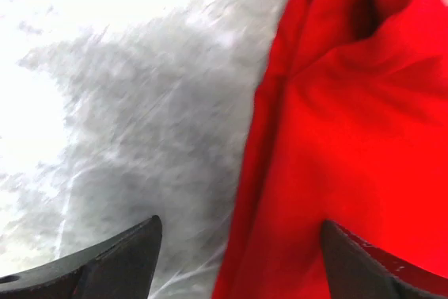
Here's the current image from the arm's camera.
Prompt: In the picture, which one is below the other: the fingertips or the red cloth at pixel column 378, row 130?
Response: the fingertips

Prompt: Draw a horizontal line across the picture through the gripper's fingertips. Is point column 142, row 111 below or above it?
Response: above

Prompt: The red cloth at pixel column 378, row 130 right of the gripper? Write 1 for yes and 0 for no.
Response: 1

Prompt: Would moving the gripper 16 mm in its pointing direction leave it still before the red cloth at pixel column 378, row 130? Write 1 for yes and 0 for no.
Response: 1

